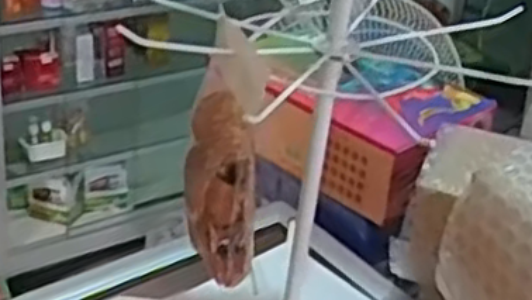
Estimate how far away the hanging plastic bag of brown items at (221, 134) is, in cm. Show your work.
Endpoints: (235, 21), (212, 278)
Actual size ~ 13.3 cm
Apparent size = sqrt((235 - 212)**2 + (278 - 21)**2) = 258 px
Focal length ~ 890 px
Depth = focal length * actual size / apparent size = 890 * 13.3 / 258 = 45.9 cm
